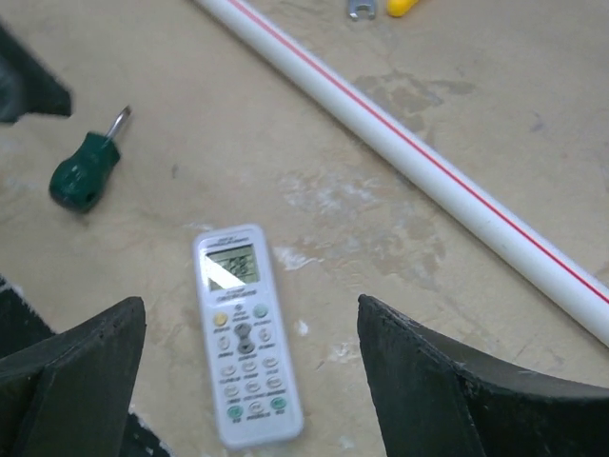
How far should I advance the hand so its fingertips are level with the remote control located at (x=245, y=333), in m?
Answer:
0.044 m
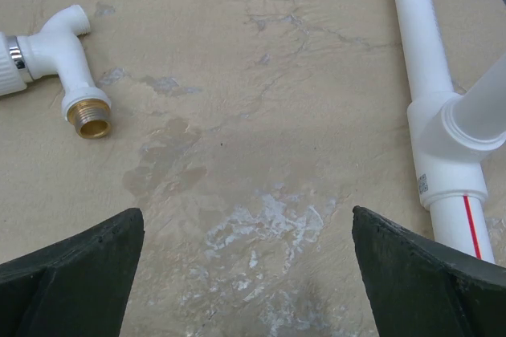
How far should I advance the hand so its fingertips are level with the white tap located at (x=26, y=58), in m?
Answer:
0.108 m
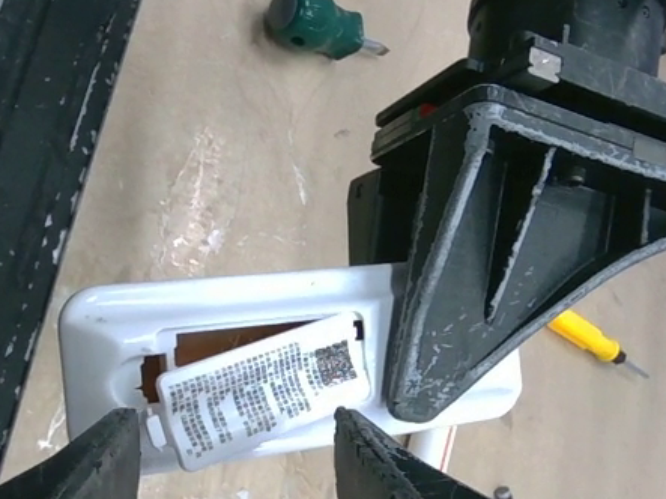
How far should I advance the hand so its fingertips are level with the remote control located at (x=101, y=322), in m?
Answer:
0.022 m
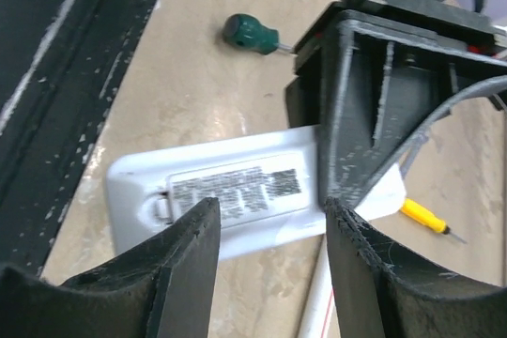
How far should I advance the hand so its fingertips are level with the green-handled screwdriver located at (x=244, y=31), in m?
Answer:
0.264 m
